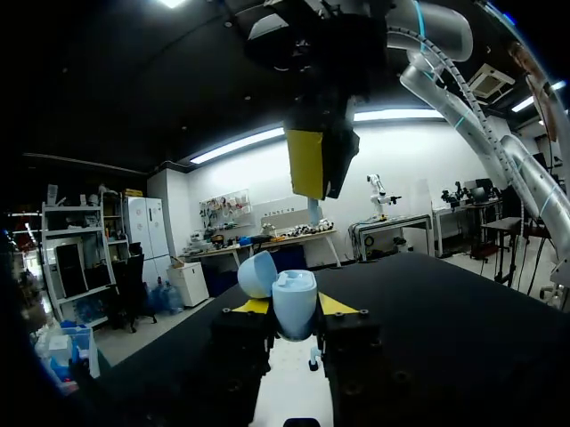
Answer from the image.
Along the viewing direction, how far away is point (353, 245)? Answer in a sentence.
I'd estimate 2.85 m.

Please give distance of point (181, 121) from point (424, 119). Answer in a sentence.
I'd say 4.78 m.

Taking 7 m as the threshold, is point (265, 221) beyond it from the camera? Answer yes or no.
no

